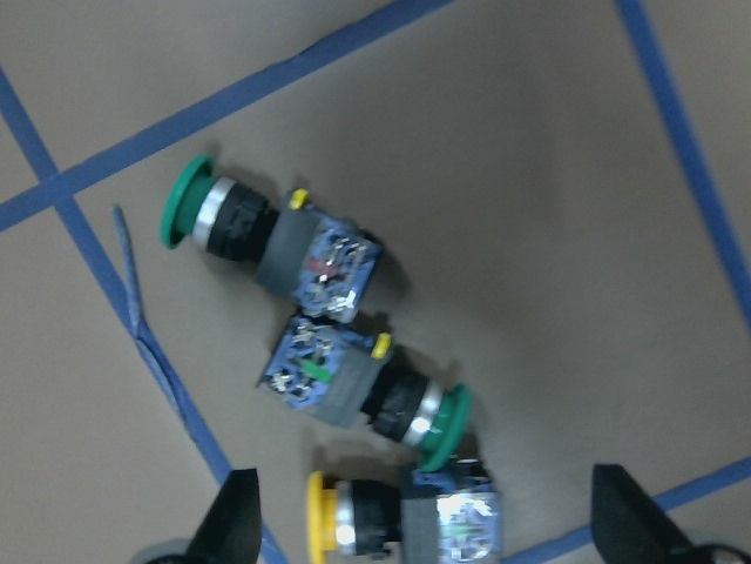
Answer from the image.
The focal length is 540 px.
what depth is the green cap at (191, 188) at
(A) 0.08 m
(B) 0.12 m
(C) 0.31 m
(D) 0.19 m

(D) 0.19 m

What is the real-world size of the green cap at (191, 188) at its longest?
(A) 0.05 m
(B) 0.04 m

(B) 0.04 m

